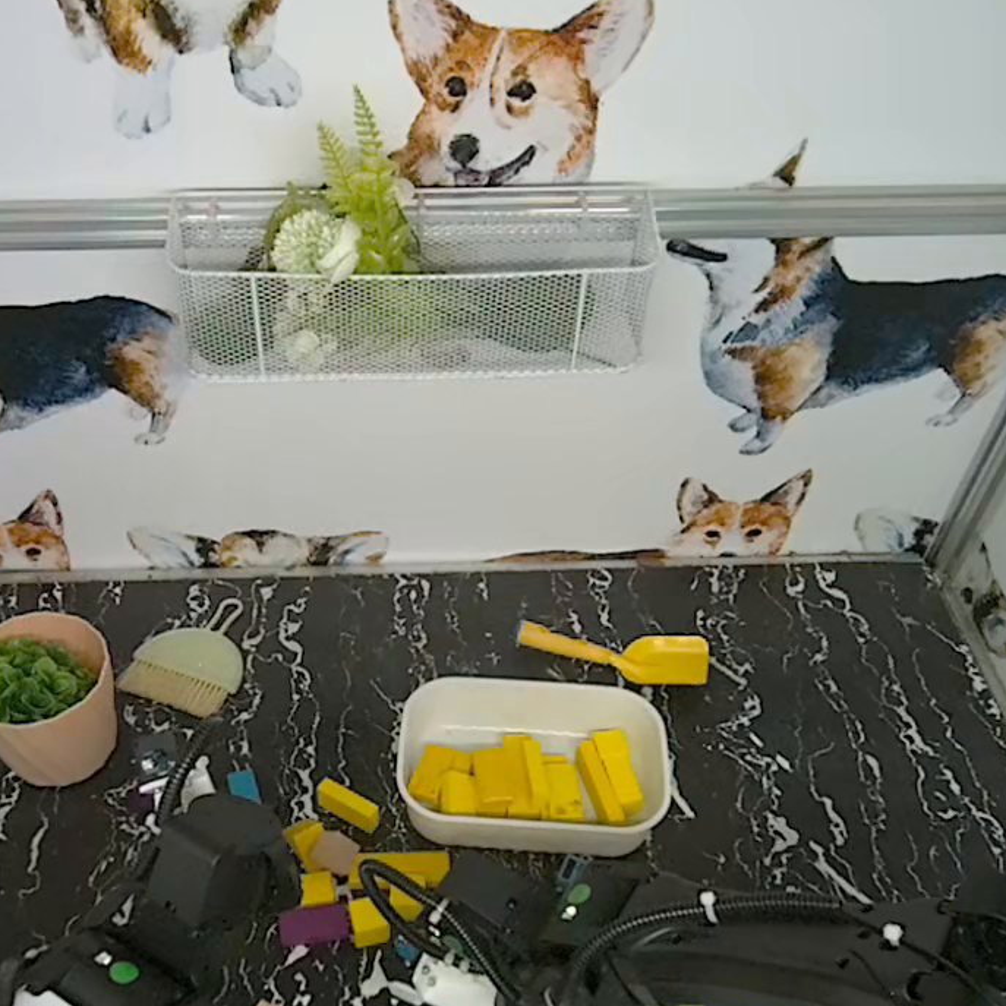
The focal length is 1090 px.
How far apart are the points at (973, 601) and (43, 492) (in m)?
1.056
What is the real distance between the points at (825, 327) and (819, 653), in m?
0.335
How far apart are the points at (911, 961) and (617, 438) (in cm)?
75.8
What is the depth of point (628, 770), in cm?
104.0
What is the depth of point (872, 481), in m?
1.205
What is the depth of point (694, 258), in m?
1.006
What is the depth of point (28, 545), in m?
1.256
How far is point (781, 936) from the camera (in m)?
0.551
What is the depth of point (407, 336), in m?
0.904
